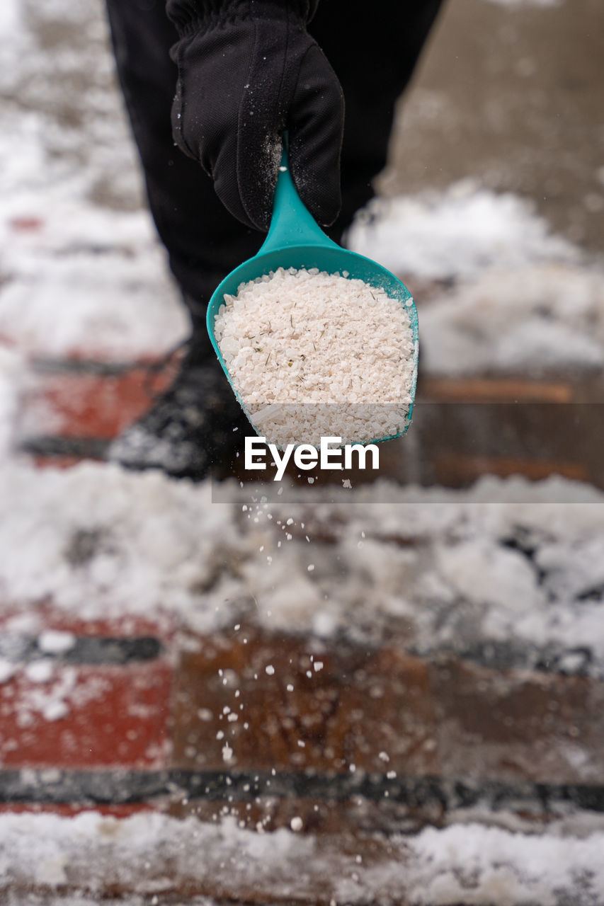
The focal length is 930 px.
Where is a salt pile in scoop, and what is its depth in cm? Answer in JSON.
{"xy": [317, 357], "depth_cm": 59.0}
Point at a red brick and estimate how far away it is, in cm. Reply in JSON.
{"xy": [306, 711], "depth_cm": 68.1}
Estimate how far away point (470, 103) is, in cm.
123.0
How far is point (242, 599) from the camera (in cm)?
73.2
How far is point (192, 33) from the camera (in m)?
0.62
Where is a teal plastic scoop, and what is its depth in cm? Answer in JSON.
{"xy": [307, 255], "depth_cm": 61.8}
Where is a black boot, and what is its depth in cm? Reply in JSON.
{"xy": [187, 424], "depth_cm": 82.2}
